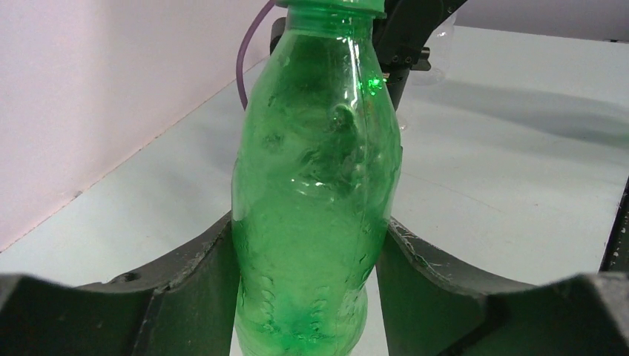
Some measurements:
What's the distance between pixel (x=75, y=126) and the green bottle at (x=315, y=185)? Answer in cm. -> 62.9 cm
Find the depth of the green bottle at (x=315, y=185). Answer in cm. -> 8.7 cm
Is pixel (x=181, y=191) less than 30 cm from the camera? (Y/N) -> N
